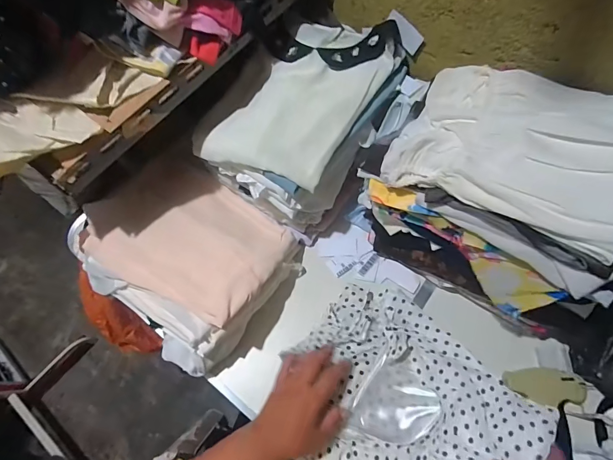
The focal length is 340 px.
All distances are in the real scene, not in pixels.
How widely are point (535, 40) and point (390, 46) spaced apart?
20.5 cm

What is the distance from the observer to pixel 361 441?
1.606 feet

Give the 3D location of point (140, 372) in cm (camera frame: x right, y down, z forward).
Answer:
(-59.6, 50.9, 121.9)

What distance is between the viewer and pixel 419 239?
547 millimetres

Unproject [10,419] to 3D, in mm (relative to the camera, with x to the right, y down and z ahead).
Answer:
(-962, 617, 1106)

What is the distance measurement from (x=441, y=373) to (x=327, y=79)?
19.65 inches

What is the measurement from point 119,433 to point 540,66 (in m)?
1.502

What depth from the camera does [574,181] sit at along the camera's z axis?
0.375m

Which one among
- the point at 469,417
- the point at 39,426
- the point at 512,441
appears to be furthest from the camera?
the point at 39,426

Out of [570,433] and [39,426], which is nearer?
[570,433]

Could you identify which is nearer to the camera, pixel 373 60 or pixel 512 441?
pixel 512 441

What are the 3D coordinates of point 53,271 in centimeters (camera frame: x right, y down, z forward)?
(-99.4, 16.4, 133.4)

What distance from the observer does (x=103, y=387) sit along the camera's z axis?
1.222 meters

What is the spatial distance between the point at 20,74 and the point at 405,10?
0.568m

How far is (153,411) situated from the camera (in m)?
1.157

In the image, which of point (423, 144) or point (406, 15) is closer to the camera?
point (423, 144)

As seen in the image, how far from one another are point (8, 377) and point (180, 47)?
4.373 feet

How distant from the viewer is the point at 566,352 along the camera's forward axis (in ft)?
1.745

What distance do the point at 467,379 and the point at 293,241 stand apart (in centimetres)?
34.8

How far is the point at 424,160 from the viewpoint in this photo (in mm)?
459

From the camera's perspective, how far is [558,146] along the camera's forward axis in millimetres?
390

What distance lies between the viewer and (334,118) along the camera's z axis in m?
0.534

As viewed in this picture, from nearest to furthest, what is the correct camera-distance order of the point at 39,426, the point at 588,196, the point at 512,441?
the point at 588,196 < the point at 512,441 < the point at 39,426
